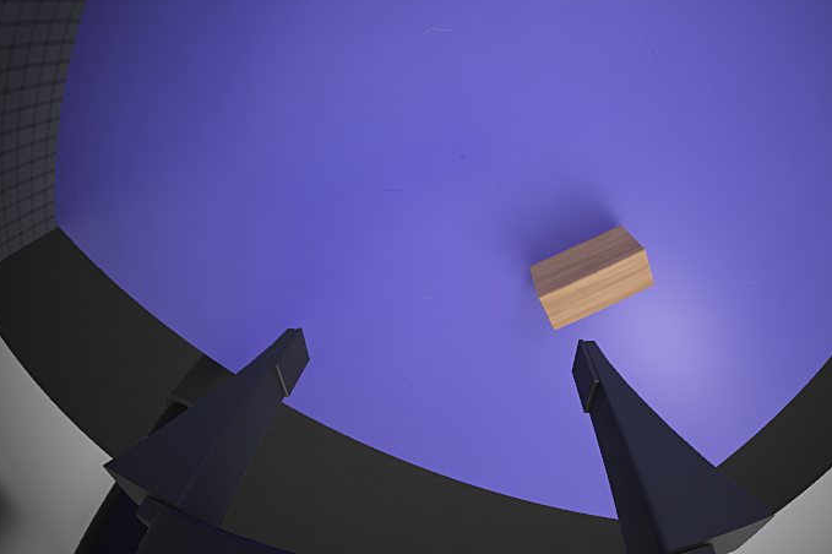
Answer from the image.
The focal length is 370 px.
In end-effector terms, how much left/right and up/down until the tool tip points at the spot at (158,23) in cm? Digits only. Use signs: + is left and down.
(26.2, -17.8)
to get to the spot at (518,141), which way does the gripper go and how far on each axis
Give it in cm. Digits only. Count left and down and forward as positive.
(-4.0, -4.4, 16.5)
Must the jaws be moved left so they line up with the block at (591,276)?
No
